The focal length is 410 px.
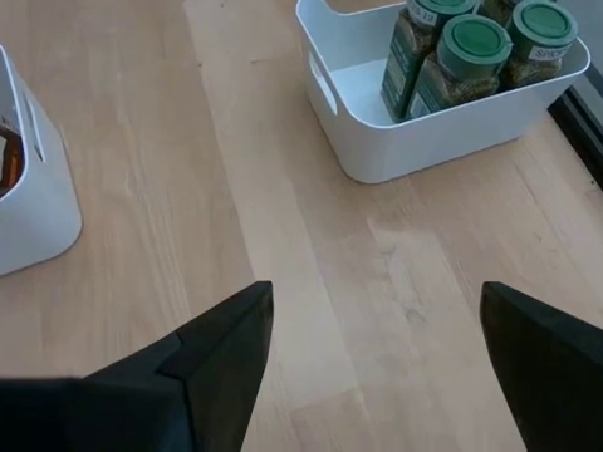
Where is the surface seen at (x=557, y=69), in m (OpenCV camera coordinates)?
(0.180, -0.111, 0.269)

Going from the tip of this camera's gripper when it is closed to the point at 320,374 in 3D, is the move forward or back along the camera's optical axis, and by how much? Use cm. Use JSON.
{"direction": "forward", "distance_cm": 15.6}

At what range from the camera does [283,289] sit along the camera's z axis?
290mm

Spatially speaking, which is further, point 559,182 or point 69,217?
point 559,182

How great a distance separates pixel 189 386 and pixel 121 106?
35.4 cm

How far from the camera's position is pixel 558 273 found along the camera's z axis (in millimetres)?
292

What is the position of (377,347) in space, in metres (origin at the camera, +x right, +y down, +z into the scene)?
(0.052, 0.082, 0.271)

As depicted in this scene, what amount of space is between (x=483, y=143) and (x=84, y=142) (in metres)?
0.327

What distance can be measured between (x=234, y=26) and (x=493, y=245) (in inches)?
12.52

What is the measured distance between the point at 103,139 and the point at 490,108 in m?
0.302

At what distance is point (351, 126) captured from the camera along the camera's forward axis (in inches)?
10.64

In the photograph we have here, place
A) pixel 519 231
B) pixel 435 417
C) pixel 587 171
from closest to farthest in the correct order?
pixel 435 417 → pixel 519 231 → pixel 587 171

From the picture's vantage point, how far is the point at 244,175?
33.2cm

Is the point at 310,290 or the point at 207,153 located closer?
the point at 310,290

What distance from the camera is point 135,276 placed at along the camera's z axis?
295 mm

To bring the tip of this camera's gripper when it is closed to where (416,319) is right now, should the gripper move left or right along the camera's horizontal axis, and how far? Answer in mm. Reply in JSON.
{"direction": "right", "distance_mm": 60}

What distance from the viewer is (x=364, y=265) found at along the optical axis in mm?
297

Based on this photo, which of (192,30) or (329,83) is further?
(192,30)

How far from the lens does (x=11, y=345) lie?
276mm

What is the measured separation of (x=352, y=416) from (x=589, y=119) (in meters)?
0.318

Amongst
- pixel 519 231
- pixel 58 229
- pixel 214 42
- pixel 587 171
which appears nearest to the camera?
pixel 58 229

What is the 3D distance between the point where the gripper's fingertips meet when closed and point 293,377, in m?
0.177

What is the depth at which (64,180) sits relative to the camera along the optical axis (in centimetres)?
30.8

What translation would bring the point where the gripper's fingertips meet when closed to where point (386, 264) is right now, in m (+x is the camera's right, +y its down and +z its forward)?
(0.042, 0.010, 0.190)

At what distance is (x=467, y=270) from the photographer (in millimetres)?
294

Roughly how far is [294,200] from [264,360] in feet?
0.757

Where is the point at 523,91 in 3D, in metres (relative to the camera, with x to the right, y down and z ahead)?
(0.154, -0.094, 0.268)
